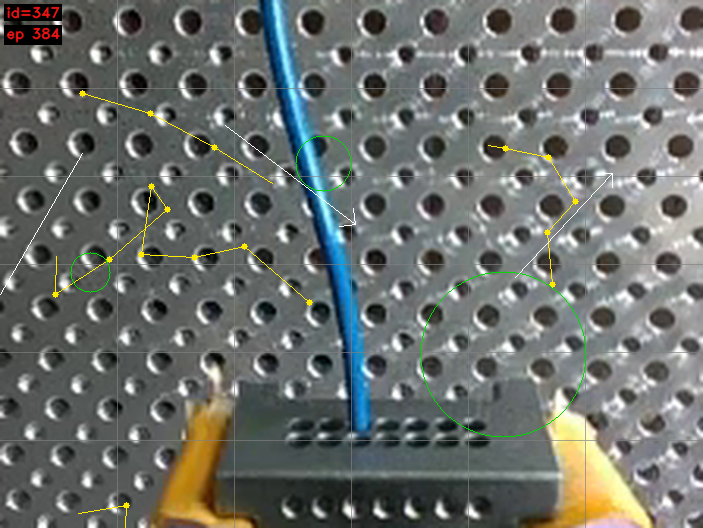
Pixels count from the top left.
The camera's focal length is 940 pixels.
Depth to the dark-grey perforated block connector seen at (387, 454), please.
11.1cm.

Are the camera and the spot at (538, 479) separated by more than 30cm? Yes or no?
No.

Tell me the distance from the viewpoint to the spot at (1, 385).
35.7cm.

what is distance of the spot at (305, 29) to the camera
31.4cm.

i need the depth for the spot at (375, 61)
31.1cm.

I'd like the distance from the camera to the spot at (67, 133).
32.8cm.

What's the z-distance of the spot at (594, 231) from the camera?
32.0cm.

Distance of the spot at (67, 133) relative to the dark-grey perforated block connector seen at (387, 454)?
24.8cm.

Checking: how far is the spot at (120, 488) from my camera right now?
36.6cm.

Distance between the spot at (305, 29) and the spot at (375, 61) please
2.5cm.

